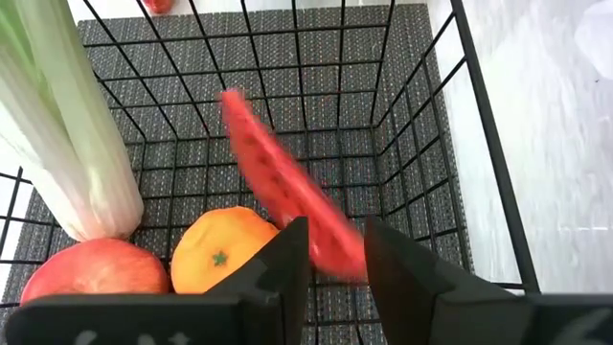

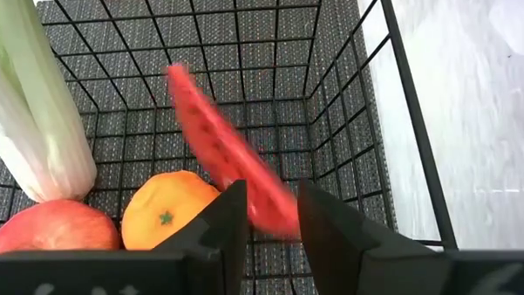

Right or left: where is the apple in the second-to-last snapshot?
left
